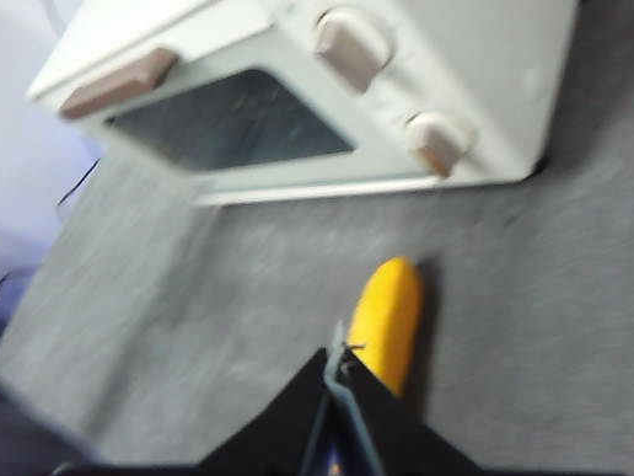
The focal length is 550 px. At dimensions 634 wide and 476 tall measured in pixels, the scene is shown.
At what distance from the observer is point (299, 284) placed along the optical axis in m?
0.447

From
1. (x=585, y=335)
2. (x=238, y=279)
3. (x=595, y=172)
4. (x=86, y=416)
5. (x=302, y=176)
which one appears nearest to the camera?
(x=585, y=335)

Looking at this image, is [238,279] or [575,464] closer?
[575,464]

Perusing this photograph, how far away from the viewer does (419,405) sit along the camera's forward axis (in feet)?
1.054

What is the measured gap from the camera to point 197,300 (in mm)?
534

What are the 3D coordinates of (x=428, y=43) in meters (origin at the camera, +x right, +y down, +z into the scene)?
(0.050, -0.087, 0.250)

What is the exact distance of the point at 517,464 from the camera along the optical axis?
26.9 centimetres

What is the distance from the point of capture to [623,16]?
36.7 centimetres

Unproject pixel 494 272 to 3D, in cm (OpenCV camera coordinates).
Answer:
(10.8, 2.1, 33.3)

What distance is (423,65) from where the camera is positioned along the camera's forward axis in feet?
0.832

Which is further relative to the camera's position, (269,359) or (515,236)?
(269,359)

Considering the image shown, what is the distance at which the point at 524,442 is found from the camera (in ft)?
0.894

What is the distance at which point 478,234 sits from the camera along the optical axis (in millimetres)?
355

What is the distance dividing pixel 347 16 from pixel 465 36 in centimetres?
6.4

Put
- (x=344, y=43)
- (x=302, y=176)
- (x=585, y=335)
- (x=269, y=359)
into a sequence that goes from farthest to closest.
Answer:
(x=269, y=359)
(x=302, y=176)
(x=585, y=335)
(x=344, y=43)

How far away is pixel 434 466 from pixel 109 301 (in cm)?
63.3

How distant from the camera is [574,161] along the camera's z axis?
1.098 ft

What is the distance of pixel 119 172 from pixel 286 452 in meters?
0.834

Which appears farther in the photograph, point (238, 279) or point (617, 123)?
point (238, 279)

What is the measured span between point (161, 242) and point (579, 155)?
464 mm

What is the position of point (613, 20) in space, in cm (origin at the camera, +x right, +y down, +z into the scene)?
(19.9, -14.6, 37.0)

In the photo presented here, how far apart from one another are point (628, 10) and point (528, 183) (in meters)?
0.139

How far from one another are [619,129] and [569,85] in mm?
57
